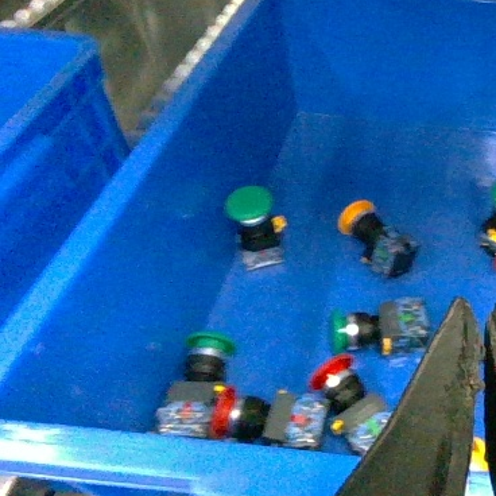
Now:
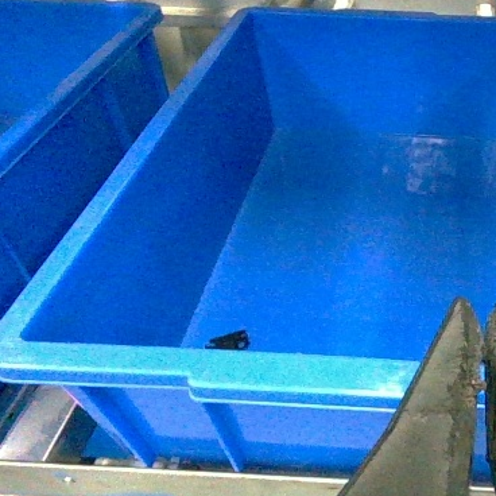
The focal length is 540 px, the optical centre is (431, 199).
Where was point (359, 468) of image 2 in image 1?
on the gripper
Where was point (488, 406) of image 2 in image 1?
on the gripper
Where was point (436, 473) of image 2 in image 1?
on the gripper
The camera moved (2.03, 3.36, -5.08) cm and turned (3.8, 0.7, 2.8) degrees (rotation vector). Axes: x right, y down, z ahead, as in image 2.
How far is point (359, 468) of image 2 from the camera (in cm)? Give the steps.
In image 1: it moves with the camera, so can't triangulate
Depth by eye: about 6.2 cm
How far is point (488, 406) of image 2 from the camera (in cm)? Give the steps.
In image 1: it moves with the camera, so can't triangulate
Depth by eye: about 8.9 cm
